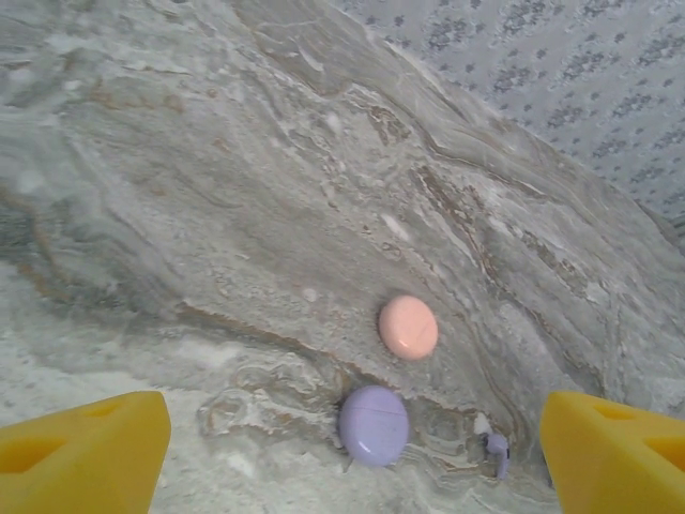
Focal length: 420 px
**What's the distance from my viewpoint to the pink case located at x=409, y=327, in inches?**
approx. 12 in

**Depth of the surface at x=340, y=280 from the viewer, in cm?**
approx. 32 cm

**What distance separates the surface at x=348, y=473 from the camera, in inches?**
approx. 10 in

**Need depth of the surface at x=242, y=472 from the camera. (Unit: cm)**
approx. 23 cm

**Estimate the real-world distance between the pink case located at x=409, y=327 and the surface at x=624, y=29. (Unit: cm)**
approx. 46 cm

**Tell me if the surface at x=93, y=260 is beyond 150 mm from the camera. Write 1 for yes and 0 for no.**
1

